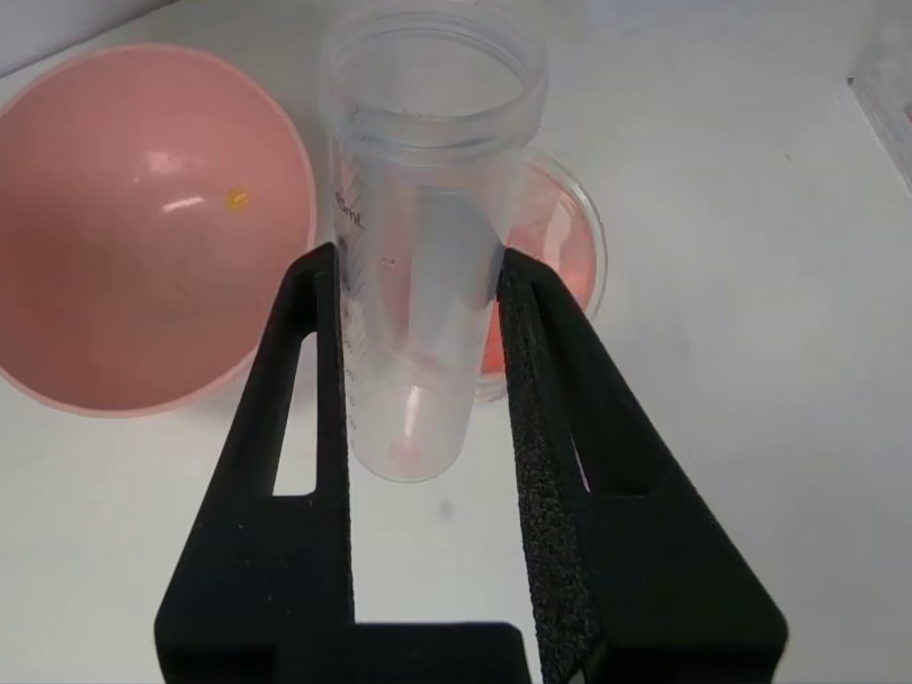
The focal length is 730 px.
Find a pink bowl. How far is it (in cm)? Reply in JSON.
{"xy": [133, 225], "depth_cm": 34.8}
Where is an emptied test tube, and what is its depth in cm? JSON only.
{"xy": [418, 248], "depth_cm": 11.3}
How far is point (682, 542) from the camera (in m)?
0.072
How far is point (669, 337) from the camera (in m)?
0.320
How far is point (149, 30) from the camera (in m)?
0.380
